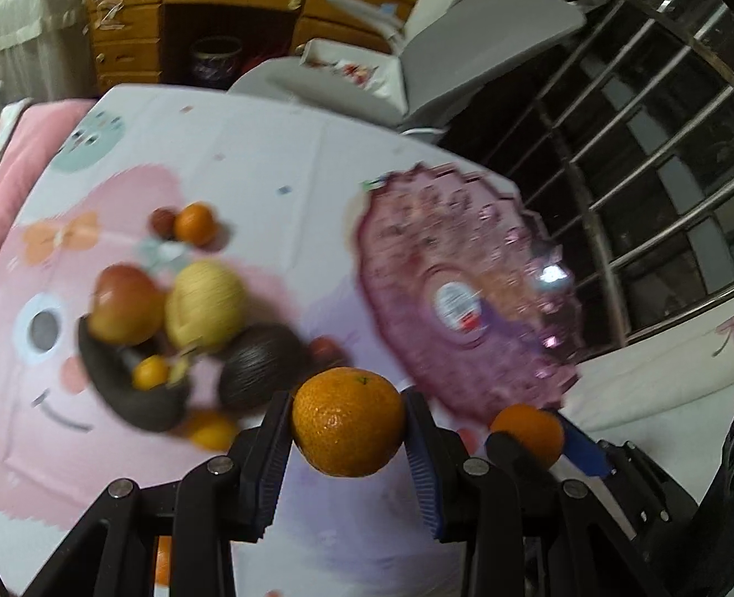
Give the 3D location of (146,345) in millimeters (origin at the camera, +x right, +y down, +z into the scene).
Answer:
(-185, 38, 243)

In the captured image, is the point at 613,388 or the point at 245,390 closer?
the point at 245,390

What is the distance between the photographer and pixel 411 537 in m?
0.252

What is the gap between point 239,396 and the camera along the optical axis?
223 mm

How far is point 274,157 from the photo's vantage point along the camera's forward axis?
1.200 feet

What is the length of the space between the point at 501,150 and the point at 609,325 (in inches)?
21.46

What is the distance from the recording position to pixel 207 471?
6.6 centimetres

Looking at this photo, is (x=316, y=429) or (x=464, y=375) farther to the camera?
(x=464, y=375)

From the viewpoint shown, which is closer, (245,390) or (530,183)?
(245,390)

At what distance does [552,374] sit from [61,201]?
0.564 meters

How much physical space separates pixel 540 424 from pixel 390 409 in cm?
10.2

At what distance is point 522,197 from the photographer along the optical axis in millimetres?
677

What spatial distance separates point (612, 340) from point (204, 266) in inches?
20.15

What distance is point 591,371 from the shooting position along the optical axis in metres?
0.311

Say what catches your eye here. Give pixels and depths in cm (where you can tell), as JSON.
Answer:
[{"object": "plate", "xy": [411, 272], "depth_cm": 36.0}, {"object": "metal window grille", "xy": [677, 162]}, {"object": "blackened banana", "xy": [122, 377], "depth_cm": 20.4}, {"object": "grey chair", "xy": [457, 51], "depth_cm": 52.9}]

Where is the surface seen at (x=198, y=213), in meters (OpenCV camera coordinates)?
(-0.147, -0.076, 0.269)

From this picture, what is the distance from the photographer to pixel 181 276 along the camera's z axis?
0.217 meters

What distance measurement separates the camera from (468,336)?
0.352 metres
